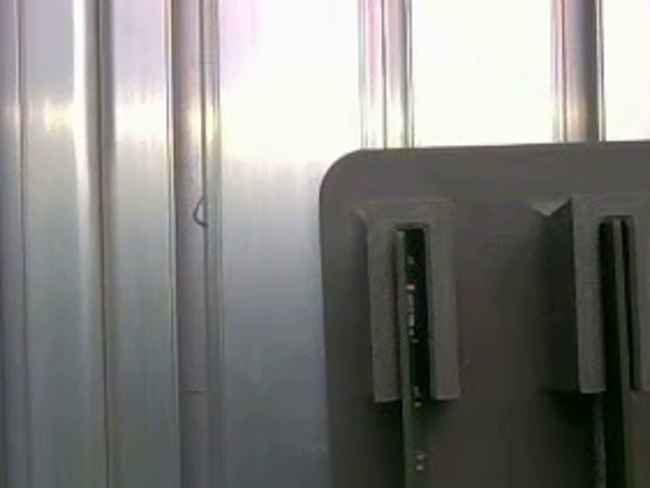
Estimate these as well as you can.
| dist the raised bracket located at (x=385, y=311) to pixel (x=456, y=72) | 0.06 metres. |
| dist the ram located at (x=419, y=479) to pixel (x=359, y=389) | 0.02 metres. |
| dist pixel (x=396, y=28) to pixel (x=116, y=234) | 0.07 metres. |
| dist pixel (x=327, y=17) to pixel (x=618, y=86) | 0.06 metres. |
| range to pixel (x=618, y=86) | 0.19 metres. |
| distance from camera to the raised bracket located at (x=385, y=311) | 0.16 metres. |
